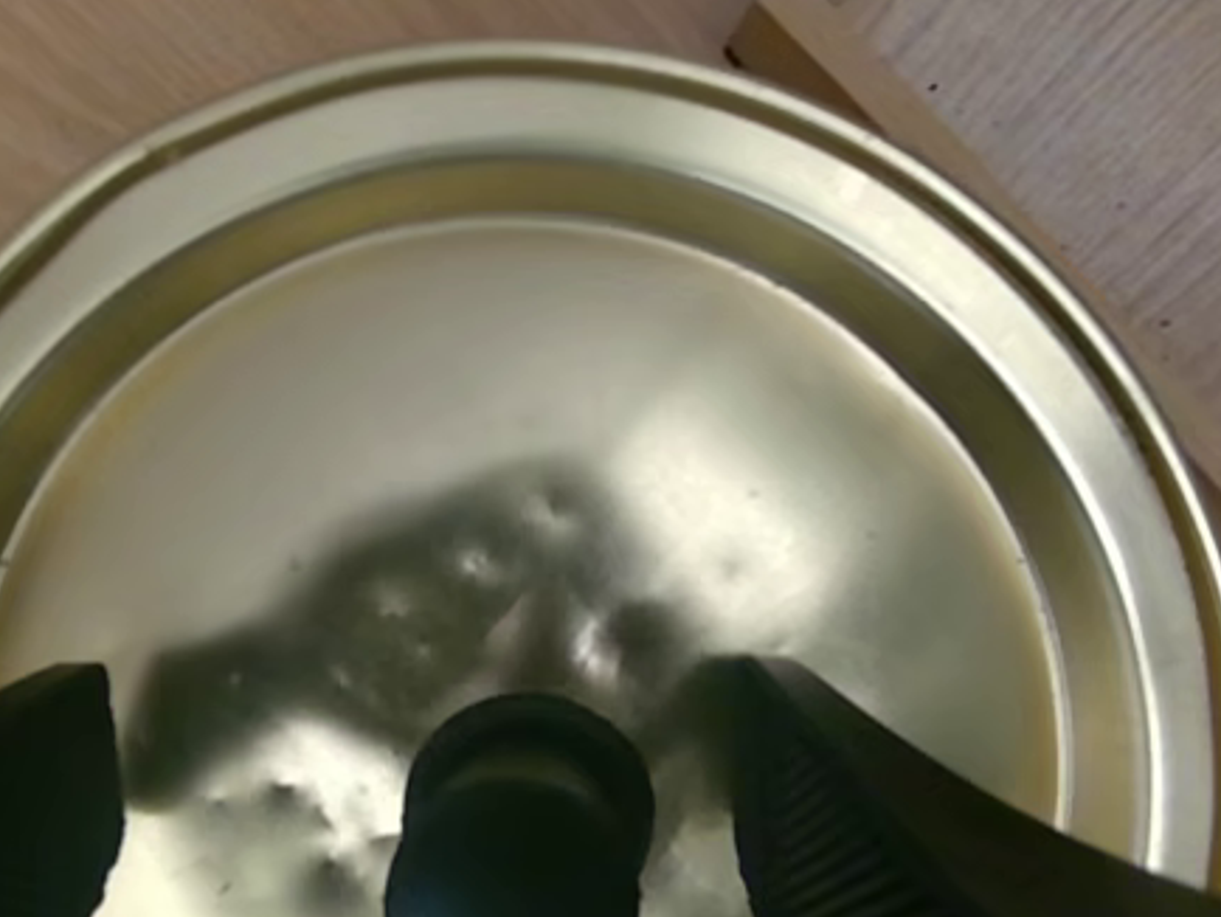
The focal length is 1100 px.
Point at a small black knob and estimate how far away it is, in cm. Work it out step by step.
Pixel: (516, 853)
Endpoints: (399, 838), (641, 878)
Span in the image = sqrt((641 - 399)**2 + (878 - 838)**2) = 245 px
Actual span ~ 2.1 cm
Depth = focal length * actual span / span in the image = 1100 * 2.1 / 245 = 9.4 cm
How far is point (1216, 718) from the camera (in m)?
0.127
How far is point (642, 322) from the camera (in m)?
0.129
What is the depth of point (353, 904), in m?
0.124
